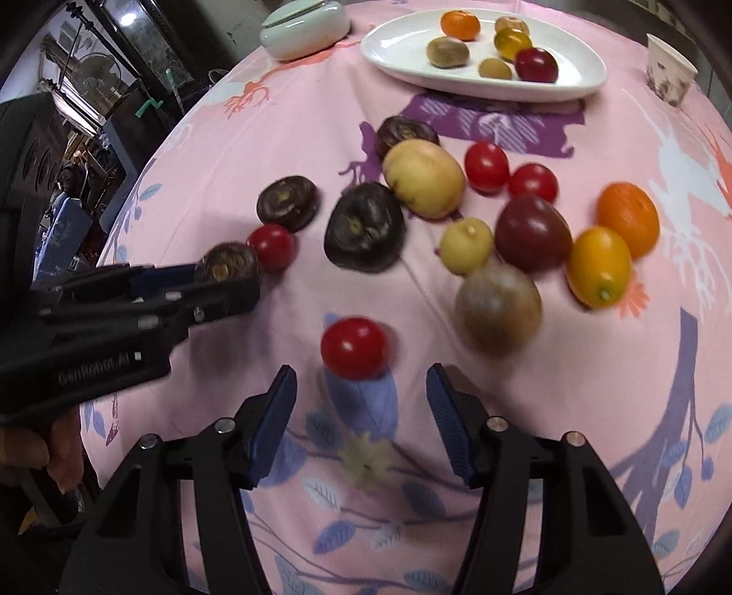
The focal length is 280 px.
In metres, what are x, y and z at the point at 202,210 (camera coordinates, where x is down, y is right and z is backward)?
(-0.082, -0.148, -0.221)

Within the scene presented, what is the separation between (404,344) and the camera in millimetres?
137

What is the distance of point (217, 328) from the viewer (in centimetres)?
17.4

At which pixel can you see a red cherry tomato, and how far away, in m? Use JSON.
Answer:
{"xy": [353, 347], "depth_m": 0.120}

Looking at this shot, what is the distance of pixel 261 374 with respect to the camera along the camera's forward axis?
155mm

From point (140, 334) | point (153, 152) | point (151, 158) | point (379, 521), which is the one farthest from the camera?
point (153, 152)

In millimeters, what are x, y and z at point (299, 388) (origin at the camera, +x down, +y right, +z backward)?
(49, -35, -146)

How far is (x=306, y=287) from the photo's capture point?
164 millimetres

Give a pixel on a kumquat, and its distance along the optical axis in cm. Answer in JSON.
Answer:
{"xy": [598, 265], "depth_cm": 9.0}

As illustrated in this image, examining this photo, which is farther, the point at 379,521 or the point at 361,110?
the point at 361,110

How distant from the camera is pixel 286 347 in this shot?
156mm

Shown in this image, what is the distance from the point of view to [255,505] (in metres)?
0.127

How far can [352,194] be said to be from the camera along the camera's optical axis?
0.141 metres

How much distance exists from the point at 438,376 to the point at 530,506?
9.0 centimetres

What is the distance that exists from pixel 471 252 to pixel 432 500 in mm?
120

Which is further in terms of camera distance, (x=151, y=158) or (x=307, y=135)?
(x=151, y=158)

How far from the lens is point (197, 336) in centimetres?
17.8

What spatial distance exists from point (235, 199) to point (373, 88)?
164 millimetres

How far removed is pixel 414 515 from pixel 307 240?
0.169 m
